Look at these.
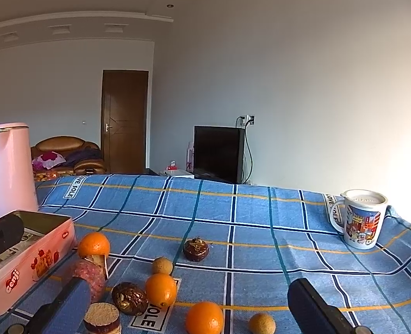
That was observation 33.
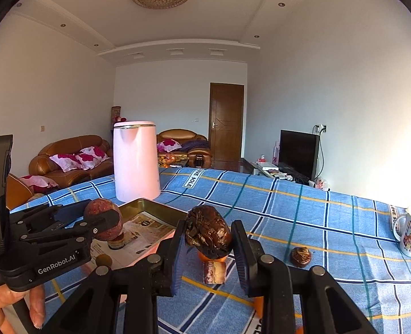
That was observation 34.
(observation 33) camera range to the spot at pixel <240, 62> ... 197.9cm.
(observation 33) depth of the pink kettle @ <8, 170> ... 38.1cm.
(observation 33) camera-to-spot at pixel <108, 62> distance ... 398.1cm.
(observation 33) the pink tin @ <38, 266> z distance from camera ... 23.1cm.
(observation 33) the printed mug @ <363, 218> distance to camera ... 36.5cm.
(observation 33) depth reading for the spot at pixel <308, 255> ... 34.8cm.
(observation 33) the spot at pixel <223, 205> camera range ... 49.7cm.
